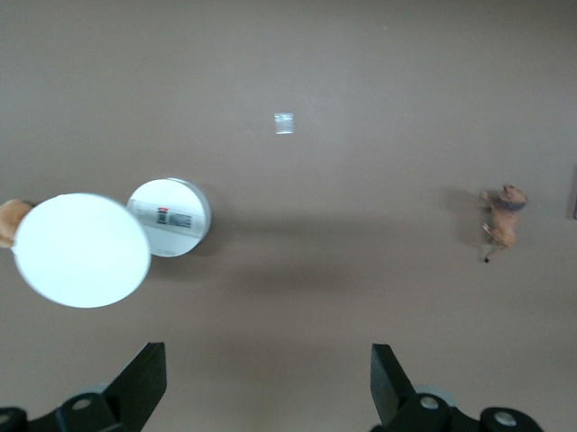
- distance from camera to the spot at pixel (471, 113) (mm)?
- 508 millimetres.
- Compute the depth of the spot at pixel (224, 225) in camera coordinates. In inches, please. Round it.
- 22 inches.
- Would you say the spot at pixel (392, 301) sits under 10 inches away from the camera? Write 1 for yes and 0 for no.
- 0
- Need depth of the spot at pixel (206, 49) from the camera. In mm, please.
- 499 millimetres.
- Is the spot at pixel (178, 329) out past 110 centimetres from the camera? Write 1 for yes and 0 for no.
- 0
